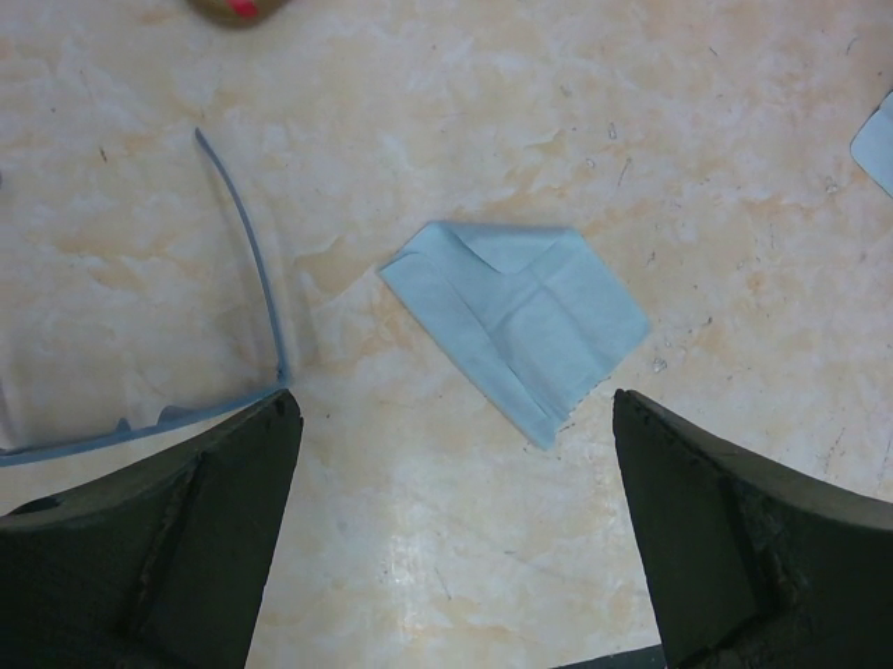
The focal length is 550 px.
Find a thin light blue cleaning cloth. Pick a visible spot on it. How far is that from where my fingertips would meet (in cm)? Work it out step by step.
Where the fingertips would meet: pixel (457, 405), depth: about 14.9 cm
Thin light blue cleaning cloth: pixel (519, 303), depth: about 31.7 cm
Forward = object depth - fingertip depth = 31.7 - 14.9 = 16.8 cm
Right of the fingertips: about 3.7 cm
Down from the fingertips: about -3.8 cm
Total distance = sqrt(forward^2 + right^2 + down^2) = sqrt(16.8^2 + 3.7^2 + (-3.8)^2) = 17.6 cm
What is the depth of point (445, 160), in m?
0.317
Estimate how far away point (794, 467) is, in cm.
33.9
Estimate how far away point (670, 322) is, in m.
0.332
